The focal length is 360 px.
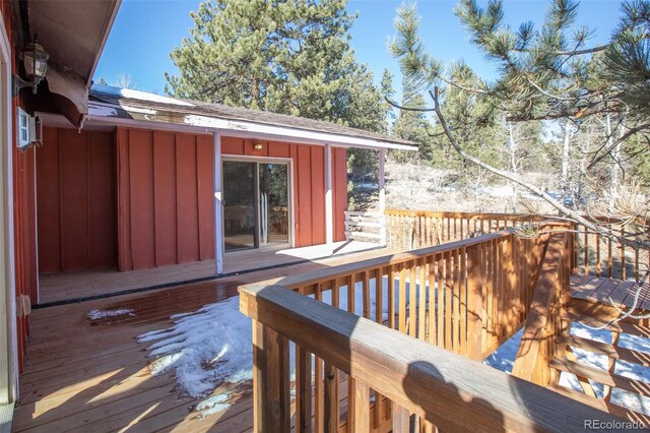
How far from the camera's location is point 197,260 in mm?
6473

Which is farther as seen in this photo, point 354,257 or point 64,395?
point 354,257

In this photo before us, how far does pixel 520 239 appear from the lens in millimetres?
3498

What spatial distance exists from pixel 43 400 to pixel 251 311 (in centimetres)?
176

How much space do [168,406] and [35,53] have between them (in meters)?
2.71

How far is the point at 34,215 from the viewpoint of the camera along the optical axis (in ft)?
13.9

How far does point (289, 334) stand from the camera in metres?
1.14

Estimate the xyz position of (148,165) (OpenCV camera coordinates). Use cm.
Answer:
(-290, -84, 588)

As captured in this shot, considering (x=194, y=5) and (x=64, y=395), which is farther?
(x=194, y=5)

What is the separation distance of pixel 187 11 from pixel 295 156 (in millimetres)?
8921

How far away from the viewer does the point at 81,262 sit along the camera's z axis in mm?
5785

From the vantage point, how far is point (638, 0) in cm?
219

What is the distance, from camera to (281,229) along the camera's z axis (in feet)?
25.2

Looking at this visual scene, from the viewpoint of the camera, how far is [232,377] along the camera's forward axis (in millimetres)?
2387

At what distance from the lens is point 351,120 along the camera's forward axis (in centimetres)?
1411

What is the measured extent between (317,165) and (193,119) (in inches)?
157

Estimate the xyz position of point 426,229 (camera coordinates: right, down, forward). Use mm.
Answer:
(2008, 252, 7086)

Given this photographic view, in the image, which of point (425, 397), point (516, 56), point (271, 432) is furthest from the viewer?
point (516, 56)

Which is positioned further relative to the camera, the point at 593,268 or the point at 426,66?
the point at 593,268

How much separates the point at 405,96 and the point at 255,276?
3.15m

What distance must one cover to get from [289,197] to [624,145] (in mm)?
7420

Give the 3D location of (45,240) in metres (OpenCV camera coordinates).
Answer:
(-4.28, 0.36, 5.45)

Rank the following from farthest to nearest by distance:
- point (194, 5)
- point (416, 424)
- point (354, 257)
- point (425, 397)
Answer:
point (194, 5), point (354, 257), point (416, 424), point (425, 397)
